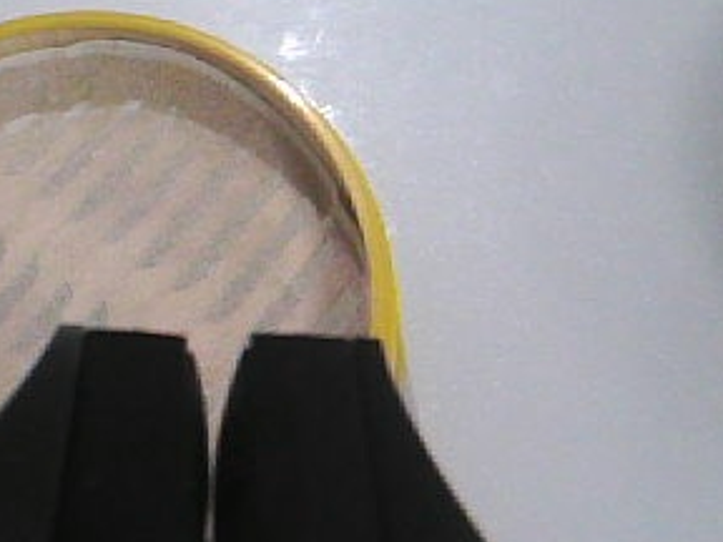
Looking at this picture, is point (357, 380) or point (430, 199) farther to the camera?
point (430, 199)

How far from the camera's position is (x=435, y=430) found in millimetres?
426

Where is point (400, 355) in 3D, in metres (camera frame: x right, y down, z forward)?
(0.012, 0.026, 0.395)

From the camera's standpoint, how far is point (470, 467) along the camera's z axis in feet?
1.379

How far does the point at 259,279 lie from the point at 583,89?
14.3cm

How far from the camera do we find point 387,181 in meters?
0.460

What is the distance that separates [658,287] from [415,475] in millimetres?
355

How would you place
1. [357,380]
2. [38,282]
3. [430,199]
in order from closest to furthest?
[357,380] → [38,282] → [430,199]

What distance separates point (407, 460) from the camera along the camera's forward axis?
0.321 feet

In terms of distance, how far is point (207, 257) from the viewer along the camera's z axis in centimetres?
42.9

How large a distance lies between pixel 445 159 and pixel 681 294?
0.093 m

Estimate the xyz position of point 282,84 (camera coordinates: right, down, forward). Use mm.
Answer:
(-26, -63, 410)

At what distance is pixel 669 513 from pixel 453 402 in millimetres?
74

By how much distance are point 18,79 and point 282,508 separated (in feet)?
1.231

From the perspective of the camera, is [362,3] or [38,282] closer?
[38,282]

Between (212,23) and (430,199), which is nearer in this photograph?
(430,199)

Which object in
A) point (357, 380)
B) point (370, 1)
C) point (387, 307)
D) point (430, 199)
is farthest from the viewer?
point (370, 1)

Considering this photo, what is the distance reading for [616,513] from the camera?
412 millimetres

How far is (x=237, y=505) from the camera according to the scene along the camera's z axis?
0.093 metres

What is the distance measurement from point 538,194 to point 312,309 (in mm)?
96

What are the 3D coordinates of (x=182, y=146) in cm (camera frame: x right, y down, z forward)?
(-6.4, -4.4, 43.9)

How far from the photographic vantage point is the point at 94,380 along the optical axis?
0.342ft

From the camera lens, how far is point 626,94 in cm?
46.4
